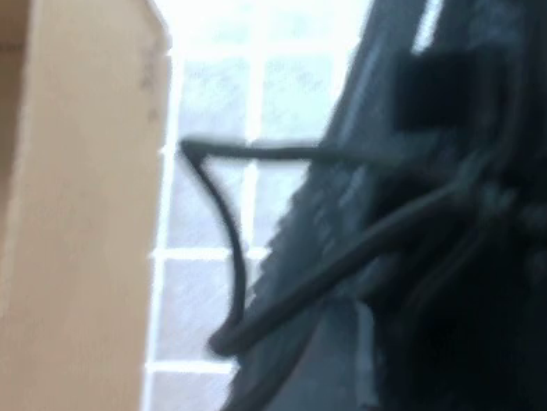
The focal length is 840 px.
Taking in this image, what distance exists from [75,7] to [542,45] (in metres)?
0.25

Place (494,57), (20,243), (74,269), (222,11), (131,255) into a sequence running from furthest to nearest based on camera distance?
1. (222,11)
2. (131,255)
3. (74,269)
4. (20,243)
5. (494,57)

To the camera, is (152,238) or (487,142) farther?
(152,238)

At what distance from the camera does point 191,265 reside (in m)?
0.38

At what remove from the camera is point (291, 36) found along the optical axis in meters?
0.39

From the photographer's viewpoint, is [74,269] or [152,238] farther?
[152,238]

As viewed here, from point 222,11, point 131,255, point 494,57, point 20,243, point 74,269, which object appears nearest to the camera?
point 494,57

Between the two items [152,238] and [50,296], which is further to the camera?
[152,238]

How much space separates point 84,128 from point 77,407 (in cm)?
9.9

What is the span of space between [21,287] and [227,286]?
0.12m

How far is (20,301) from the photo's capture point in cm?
26.4

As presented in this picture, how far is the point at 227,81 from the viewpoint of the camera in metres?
0.40

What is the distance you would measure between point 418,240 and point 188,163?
277 mm

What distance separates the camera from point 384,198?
0.411 feet

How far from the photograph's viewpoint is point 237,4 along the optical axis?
40.4cm

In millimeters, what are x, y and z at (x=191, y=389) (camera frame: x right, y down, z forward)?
(-35, 78, 362)

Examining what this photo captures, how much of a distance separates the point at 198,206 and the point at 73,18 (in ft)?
0.36

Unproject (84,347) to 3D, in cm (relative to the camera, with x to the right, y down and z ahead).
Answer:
(-6.8, 5.1, 30.9)

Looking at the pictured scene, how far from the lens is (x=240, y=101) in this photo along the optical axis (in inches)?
15.41

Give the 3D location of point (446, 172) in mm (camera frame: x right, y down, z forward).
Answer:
(24, -5, 114)

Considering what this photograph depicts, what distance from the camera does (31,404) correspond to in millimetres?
270

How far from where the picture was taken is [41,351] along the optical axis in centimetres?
27.7

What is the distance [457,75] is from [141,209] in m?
0.27
